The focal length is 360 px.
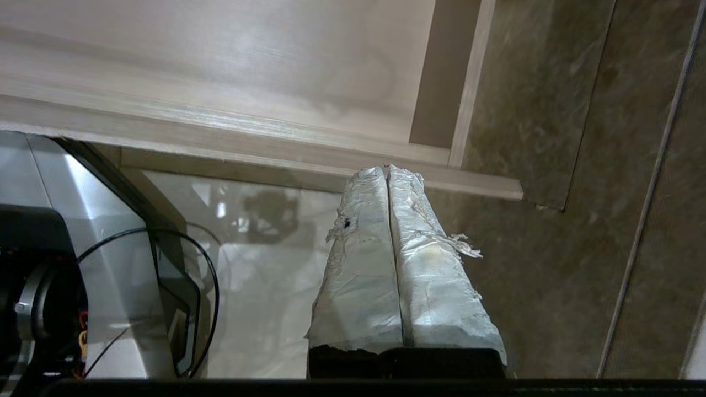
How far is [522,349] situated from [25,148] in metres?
0.65

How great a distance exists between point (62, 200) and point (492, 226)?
1.854 ft

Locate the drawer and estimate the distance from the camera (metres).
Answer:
(249, 50), 0.401 metres

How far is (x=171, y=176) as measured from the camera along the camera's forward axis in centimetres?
67.3

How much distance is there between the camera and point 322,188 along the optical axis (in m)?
0.78

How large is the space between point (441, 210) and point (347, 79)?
310 mm

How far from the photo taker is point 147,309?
1.701ft

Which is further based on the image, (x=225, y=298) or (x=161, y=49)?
(x=225, y=298)

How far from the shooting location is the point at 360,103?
0.45 m

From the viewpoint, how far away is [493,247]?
50.8cm

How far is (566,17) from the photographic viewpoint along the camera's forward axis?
1.353 feet

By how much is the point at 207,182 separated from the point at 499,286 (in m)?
0.56

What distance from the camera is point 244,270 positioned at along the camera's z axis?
771 millimetres

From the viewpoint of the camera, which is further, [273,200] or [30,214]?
[273,200]

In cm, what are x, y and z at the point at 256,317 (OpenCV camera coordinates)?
(-23.0, 27.3, 81.0)

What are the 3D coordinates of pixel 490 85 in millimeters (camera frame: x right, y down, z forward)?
(200, -171, 528)

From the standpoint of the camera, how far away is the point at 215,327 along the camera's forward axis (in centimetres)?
79.1
